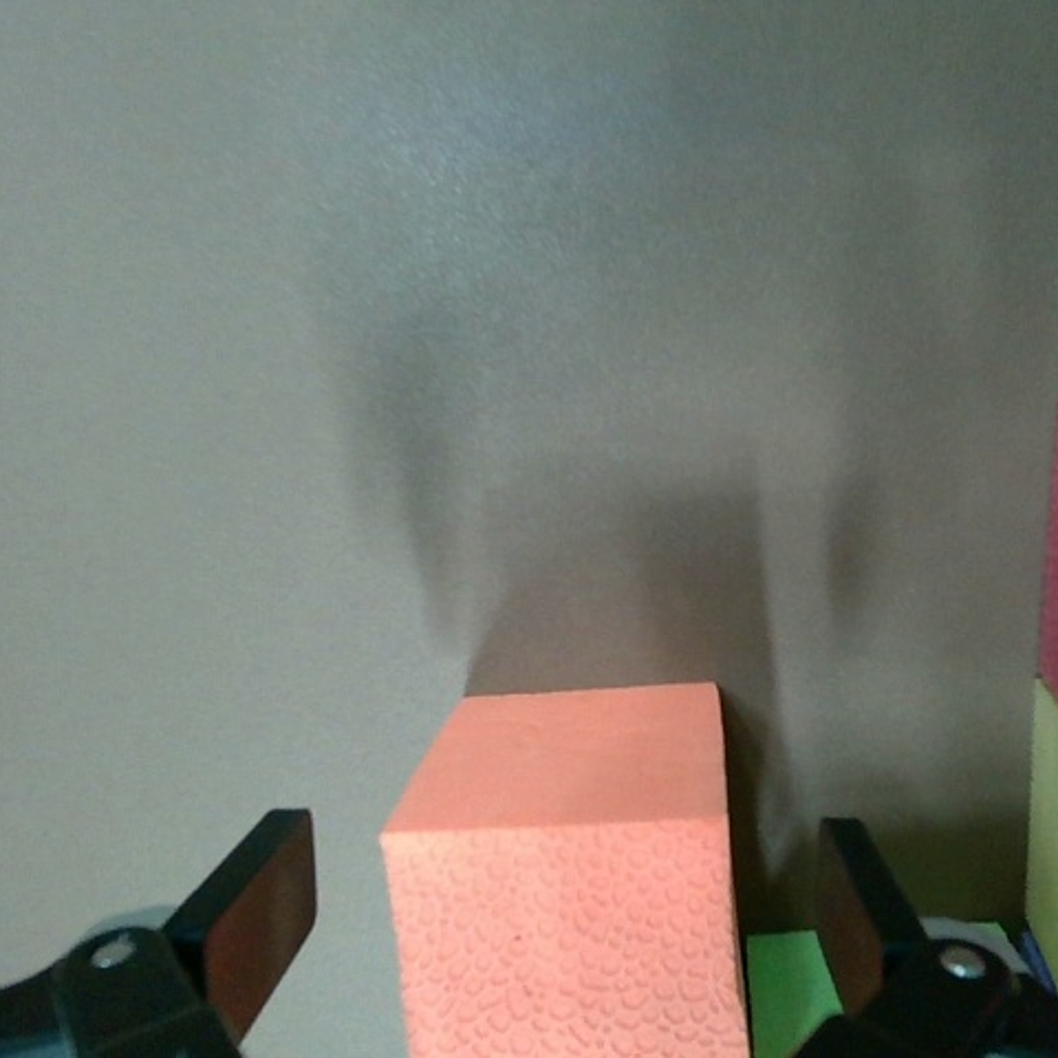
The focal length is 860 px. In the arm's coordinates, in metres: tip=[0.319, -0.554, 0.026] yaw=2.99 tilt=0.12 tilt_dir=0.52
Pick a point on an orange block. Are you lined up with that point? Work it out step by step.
Orange block: at (571, 871)
Spot straight below the gripper: (568, 861)
Error right in the image ≈ 0.005 m
Error up in the image ≈ 0.012 m
Image right, in the arm's axes = (cos(yaw), sin(yaw)) = (cos(2.99), sin(2.99)) = (-0.989, 0.151)
Image up, in the arm's axes = (-sin(yaw), cos(yaw)) = (-0.151, -0.989)
Move = error right × image right + error up × image up = 0.005 × (-0.989, 0.151) + 0.012 × (-0.151, -0.989) = (-0.007, -0.011) m
Goal = tip + move = (0.319, -0.554) + (-0.007, -0.011) = (0.312, -0.565) m
Length of the move = √((-0.007)² + (-0.011)²) = 0.013 m
Lined up (within 0.02 m)? 0.013 < 0.02, so yes
